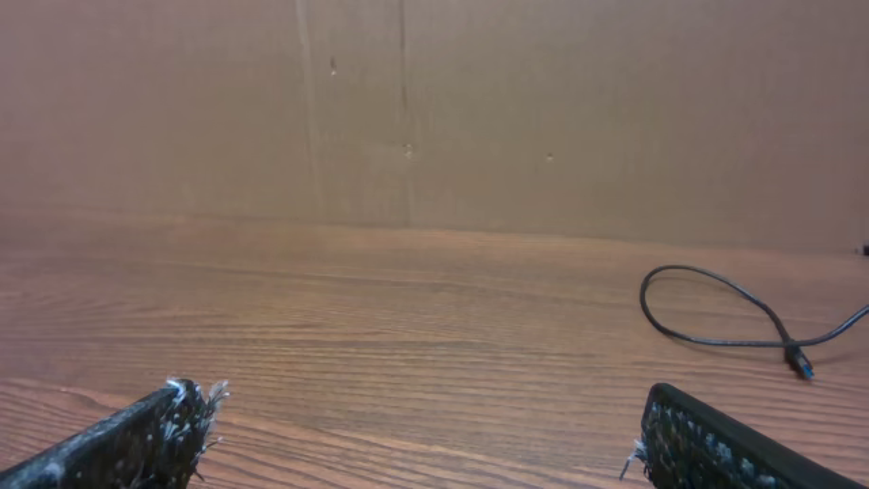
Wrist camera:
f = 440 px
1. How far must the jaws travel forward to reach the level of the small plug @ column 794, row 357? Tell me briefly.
Estimated 9 inches.
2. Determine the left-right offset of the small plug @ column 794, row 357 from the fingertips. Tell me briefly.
Roughly 12 inches right.
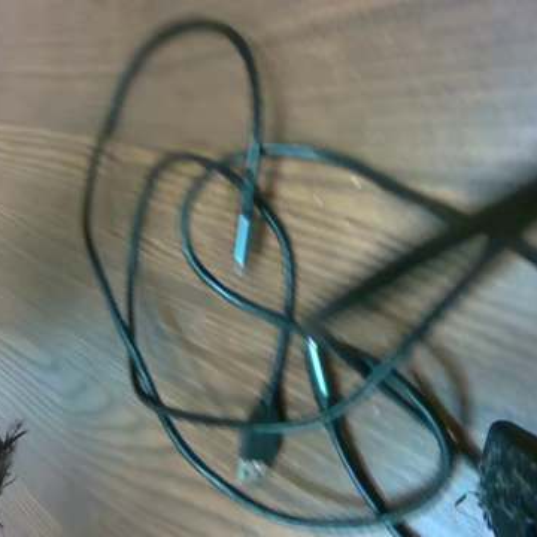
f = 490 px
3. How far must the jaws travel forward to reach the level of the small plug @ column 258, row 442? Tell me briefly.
Estimated 4 inches.
